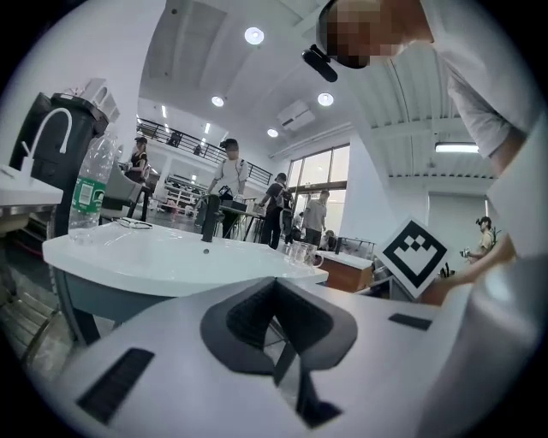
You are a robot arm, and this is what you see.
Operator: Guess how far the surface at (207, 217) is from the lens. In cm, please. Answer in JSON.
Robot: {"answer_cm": 46.6}
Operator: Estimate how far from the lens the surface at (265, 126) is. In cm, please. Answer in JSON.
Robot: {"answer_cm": 490.8}
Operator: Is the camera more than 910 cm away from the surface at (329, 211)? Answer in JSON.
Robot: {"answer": false}
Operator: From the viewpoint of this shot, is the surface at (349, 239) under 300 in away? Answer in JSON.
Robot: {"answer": true}
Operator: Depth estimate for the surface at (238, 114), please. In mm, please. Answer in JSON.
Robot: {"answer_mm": 4301}
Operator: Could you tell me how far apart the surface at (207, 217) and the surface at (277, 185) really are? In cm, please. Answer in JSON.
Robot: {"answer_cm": 187.6}
